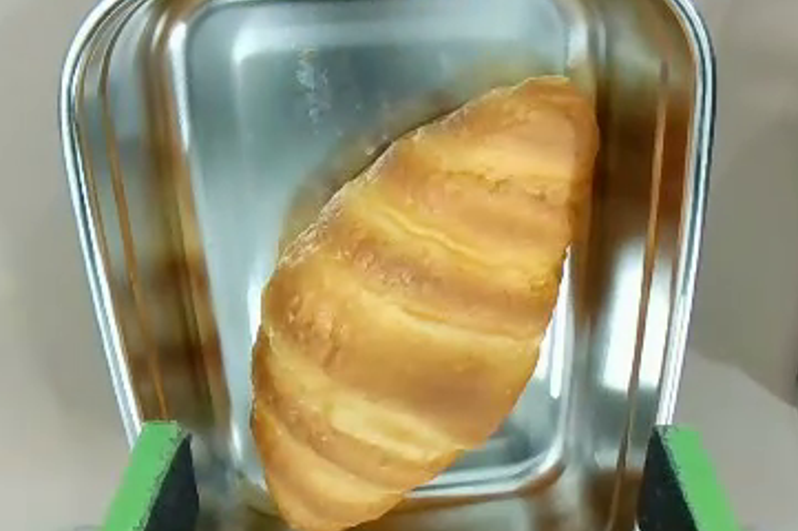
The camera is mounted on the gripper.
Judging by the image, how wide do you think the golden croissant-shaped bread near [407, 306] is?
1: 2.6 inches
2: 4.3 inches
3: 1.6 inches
1
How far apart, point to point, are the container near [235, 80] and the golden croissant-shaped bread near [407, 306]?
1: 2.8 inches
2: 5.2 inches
1
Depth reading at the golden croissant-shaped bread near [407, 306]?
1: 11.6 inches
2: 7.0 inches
2
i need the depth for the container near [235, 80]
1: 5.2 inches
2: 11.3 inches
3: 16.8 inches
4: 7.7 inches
4
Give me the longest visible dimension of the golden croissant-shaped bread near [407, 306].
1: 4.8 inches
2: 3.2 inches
1
